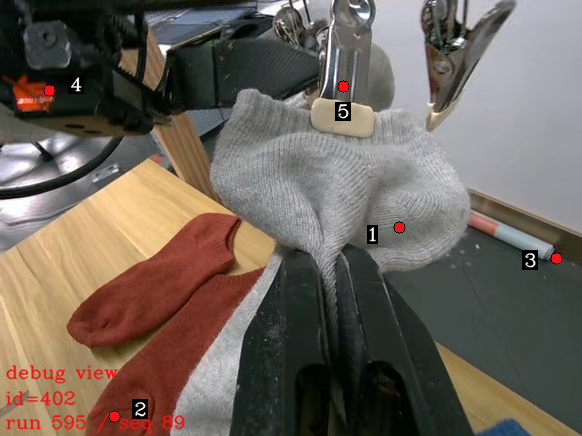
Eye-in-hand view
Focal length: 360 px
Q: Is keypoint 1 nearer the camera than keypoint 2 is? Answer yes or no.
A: Yes
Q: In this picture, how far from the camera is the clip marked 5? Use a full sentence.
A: Looking through the camera, the clip marked 5 is about 11.4 centimeters away.
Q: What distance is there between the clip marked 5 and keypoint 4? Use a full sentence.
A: A straight line from the clip marked 5 to keypoint 4 would be 9.3 centimeters long.
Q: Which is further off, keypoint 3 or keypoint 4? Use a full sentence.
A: As for keypoint 3 and keypoint 4, the farther away is keypoint 3.
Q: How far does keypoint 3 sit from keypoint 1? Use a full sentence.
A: In the real scene, keypoint 1 and keypoint 3 are separated by 117.3 centimeters, point to point.
